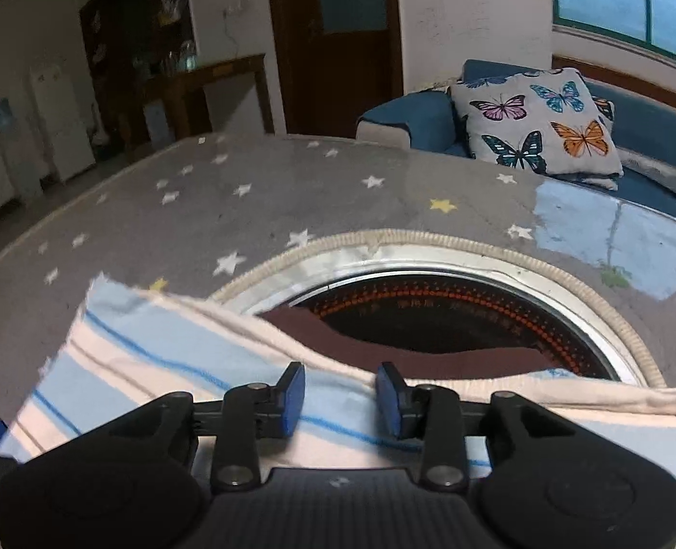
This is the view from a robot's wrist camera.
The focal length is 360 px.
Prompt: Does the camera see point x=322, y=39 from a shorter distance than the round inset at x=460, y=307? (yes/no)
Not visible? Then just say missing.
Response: no

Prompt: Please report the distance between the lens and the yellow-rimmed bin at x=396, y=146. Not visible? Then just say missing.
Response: missing

